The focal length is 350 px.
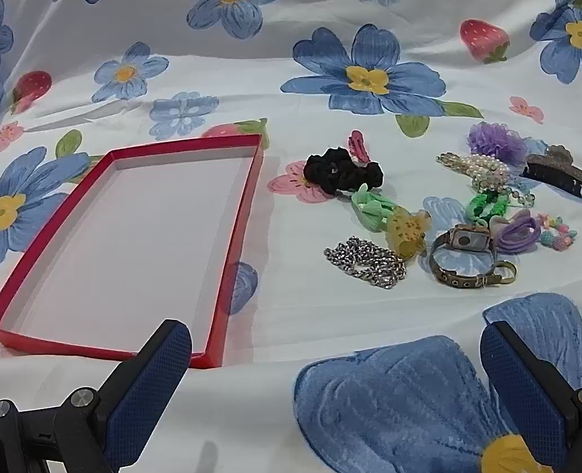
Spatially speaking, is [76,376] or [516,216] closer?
[76,376]

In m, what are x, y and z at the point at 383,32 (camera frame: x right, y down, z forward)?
(0.162, -0.383, 0.551)

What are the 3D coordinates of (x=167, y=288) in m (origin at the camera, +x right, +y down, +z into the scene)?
(-0.096, 0.040, 0.256)

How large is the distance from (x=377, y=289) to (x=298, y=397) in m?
0.113

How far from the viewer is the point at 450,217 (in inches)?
11.81

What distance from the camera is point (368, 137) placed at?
0.413 metres

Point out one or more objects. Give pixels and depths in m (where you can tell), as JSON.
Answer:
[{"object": "black scrunchie", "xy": [344, 170], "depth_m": 0.335}, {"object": "silver chain", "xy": [365, 260]}, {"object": "empty red-rimmed tray", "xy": [239, 215], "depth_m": 0.278}, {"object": "pearl bracelet", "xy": [475, 168]}, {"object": "watch", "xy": [464, 251], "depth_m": 0.271}]

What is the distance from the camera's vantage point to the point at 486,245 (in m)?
0.263

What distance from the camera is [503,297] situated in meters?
0.221

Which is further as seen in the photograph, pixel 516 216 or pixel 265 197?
pixel 265 197

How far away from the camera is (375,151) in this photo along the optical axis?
389mm

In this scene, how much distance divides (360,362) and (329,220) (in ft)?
0.537

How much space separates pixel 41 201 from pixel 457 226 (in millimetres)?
466

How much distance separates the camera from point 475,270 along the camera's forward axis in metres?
0.252

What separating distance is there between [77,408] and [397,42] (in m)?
0.686

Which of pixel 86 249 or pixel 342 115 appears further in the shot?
pixel 342 115

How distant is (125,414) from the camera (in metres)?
0.070

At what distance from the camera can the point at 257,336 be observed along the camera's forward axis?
21.6 centimetres
